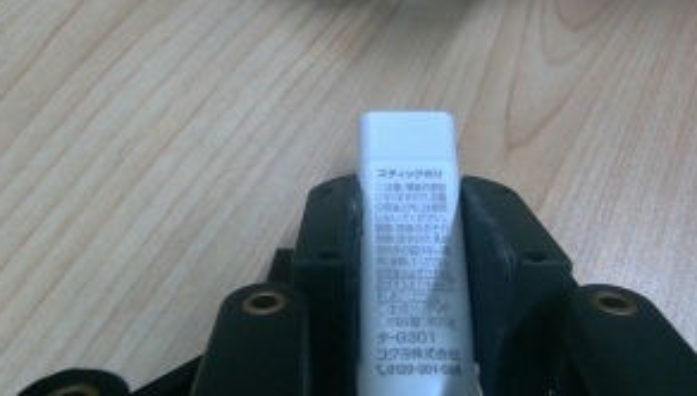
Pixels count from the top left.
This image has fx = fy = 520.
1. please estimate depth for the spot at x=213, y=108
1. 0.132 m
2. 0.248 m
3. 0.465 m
1
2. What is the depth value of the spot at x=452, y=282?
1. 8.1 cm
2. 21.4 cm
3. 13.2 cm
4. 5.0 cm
1
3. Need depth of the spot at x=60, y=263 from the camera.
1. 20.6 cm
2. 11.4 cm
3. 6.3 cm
2
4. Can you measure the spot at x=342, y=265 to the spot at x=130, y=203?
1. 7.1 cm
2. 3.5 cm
1
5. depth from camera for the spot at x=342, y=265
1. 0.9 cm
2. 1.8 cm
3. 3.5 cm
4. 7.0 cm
4
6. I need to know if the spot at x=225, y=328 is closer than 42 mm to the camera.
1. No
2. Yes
1
